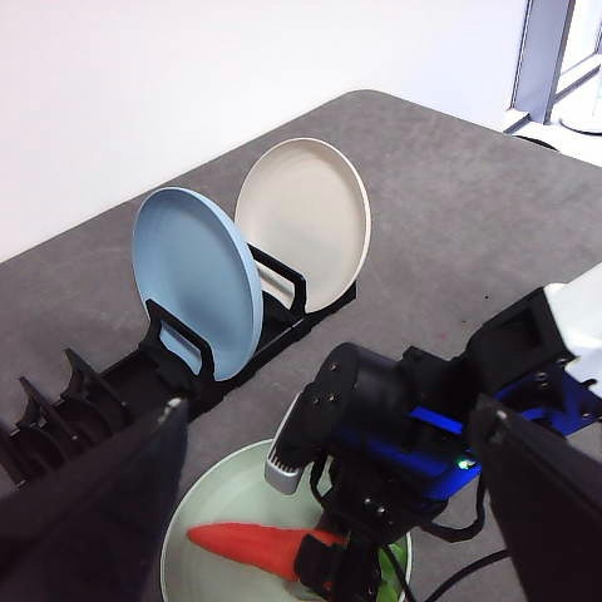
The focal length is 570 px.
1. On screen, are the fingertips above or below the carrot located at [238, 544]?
above
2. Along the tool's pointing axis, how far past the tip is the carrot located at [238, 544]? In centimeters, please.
25.5
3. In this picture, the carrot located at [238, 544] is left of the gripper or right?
left
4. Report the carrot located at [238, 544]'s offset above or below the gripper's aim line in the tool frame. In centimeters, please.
27.9 down
